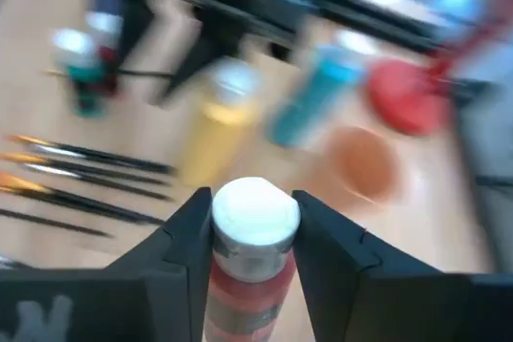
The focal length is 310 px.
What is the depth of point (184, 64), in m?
0.21
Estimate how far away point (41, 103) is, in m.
0.35
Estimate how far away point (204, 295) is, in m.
0.09
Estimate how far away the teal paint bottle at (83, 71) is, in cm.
29.2
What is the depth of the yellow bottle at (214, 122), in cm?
25.6
